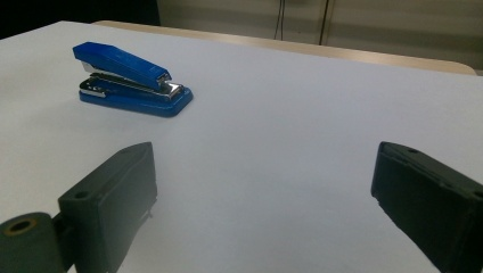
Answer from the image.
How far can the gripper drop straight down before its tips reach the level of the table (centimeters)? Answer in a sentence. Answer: The tool tip's height over the table is 7.3 centimeters.
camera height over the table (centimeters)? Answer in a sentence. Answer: The lens's height over the table is 15.1 centimeters.
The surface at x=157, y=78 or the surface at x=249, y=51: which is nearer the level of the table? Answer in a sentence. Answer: The one that's lower is the surface at x=249, y=51.
